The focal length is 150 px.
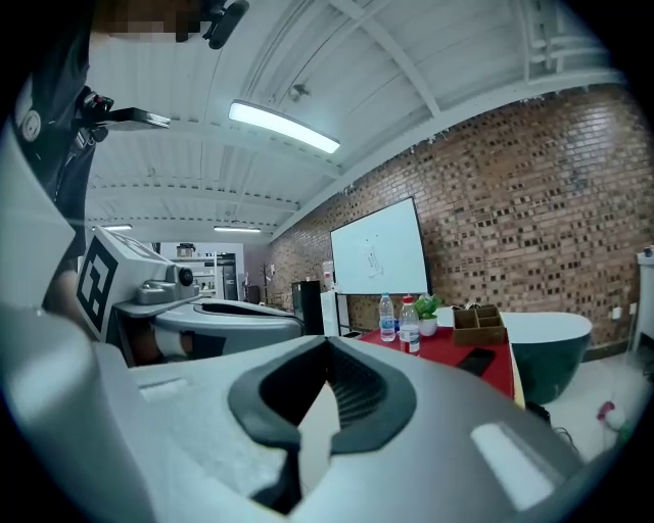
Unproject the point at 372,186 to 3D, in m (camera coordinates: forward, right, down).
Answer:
(2.020, 0.634, -1.050)

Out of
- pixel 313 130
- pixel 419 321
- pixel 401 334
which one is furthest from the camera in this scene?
pixel 313 130

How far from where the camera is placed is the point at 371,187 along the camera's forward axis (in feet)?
6.679

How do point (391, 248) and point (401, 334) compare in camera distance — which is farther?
point (391, 248)

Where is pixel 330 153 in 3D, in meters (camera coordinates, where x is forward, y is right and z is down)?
(2.211, 0.046, -1.730)

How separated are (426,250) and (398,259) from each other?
0.378 metres

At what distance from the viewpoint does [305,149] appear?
2060 mm

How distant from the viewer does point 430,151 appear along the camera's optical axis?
53.09 inches

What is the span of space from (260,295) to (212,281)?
217.8cm

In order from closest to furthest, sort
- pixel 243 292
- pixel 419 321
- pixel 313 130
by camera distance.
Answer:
pixel 419 321 → pixel 313 130 → pixel 243 292

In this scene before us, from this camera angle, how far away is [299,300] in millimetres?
2749

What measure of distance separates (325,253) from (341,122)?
2.108m

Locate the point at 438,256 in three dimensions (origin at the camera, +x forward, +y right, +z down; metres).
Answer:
(1.383, 1.138, -0.036)

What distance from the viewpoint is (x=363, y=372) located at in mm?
81

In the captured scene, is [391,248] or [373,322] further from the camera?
[373,322]

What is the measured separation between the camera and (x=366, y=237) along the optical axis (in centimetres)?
173.9

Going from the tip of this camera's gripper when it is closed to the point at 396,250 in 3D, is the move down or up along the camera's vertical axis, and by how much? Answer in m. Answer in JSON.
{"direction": "up", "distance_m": 0.148}

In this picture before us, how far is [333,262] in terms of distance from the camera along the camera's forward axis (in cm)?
218.5

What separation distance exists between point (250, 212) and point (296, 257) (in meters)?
1.835

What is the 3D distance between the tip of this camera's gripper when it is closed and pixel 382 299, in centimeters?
64.9

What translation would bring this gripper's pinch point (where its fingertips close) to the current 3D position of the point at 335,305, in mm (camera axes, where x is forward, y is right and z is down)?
(2112, 124, 619)

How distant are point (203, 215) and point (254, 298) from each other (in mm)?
3528

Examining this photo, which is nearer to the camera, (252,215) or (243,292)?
(252,215)

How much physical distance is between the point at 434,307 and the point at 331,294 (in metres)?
1.719

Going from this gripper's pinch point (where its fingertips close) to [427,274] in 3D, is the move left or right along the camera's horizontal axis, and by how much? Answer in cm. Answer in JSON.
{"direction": "right", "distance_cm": 88.5}

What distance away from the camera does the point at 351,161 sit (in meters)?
2.318

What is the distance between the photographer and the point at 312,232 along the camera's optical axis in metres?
3.222
